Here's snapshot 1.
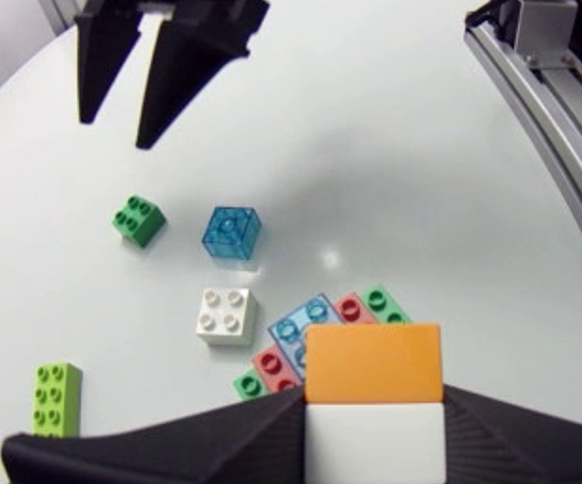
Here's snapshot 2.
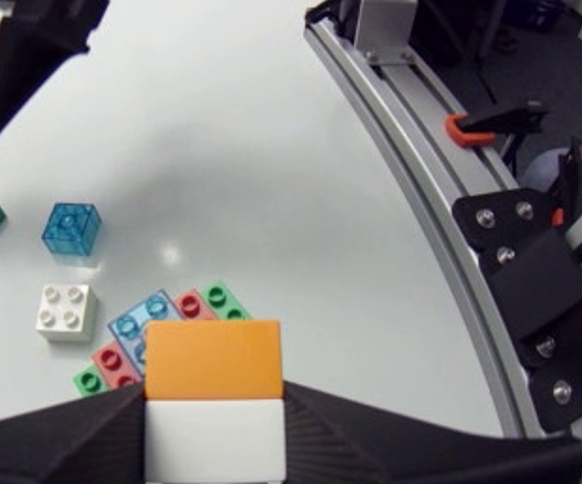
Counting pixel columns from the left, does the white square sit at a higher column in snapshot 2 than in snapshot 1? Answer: no
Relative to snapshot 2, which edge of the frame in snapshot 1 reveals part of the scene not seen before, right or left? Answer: left
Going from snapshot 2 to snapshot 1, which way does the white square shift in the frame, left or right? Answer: right
